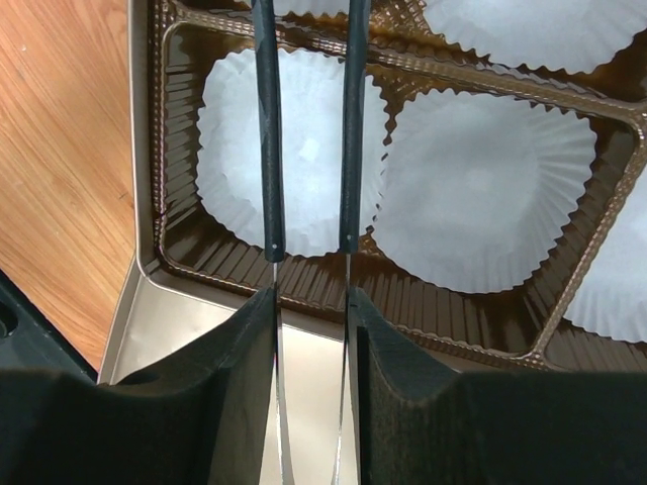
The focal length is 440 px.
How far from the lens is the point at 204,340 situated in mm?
97

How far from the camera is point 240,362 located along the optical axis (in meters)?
0.084

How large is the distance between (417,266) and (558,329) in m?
0.066

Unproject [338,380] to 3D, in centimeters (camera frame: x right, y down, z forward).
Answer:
(0.9, 8.0, 25.2)

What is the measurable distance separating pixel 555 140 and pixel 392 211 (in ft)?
0.225

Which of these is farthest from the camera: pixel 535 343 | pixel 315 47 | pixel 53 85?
pixel 53 85

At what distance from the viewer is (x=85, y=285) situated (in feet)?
0.861

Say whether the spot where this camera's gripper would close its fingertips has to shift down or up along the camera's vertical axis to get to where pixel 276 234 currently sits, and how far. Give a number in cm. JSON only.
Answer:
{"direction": "up", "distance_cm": 2.1}

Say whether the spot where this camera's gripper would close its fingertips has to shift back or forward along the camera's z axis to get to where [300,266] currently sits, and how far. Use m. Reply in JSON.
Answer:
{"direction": "forward", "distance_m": 0.046}

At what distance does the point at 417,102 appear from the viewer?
0.163 m

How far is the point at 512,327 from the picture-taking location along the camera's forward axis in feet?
0.576

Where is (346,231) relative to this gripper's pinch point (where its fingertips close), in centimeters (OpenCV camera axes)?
(1.1, -2.2, -0.6)

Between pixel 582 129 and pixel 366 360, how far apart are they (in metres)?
0.118

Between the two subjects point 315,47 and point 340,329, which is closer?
point 315,47

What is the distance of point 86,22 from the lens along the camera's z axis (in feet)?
0.634

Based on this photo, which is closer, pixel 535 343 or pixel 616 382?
pixel 616 382

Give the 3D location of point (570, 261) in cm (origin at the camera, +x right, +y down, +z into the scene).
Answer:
(8.7, 0.7, 15.1)

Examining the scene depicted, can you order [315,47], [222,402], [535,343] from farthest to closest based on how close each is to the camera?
[535,343] > [315,47] > [222,402]

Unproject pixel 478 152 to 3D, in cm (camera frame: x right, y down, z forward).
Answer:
(6.3, -3.7, 17.6)

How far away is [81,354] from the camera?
0.952 ft

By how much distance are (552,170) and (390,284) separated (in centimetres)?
8.1

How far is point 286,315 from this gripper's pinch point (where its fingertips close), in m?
0.030

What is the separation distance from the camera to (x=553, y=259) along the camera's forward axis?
161mm

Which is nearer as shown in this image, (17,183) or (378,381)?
(378,381)

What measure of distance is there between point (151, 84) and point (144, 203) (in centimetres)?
4.4

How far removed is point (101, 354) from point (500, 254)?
0.829 ft

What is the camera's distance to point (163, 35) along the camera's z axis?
141mm
